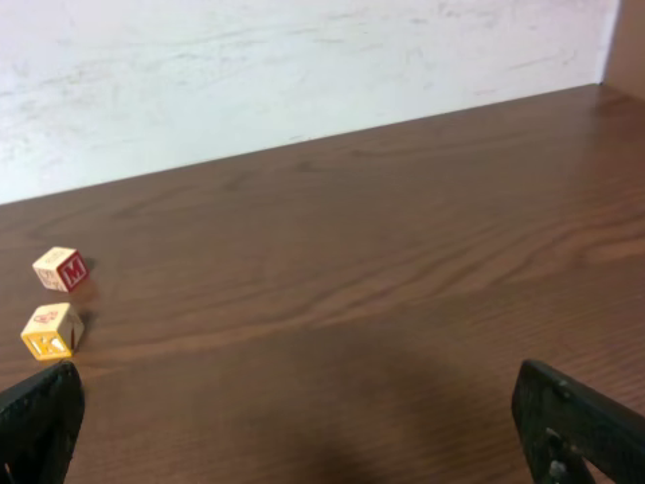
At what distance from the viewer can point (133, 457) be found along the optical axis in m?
0.255

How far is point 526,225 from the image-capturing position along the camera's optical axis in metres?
0.401

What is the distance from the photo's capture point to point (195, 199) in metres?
0.504

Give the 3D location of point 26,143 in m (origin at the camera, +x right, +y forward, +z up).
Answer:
(-0.370, 0.515, 0.124)

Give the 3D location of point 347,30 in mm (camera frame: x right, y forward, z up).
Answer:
(29, 527, 256)

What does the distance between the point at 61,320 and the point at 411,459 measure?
0.873 feet

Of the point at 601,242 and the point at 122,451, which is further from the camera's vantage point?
the point at 601,242

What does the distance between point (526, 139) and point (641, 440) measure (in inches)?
20.91

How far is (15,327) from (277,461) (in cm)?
27.0

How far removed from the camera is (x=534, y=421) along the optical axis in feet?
0.303

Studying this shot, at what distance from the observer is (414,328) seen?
1.042ft

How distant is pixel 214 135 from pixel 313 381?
0.380m

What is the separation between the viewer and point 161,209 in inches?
19.50

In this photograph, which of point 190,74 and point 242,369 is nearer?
point 242,369

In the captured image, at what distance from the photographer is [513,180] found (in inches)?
18.24

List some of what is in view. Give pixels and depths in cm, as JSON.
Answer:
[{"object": "yellow block", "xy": [51, 331], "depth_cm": 31.0}]

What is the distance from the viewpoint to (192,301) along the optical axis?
363mm

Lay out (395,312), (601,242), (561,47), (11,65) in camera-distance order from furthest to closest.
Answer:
(561,47) → (11,65) → (601,242) → (395,312)
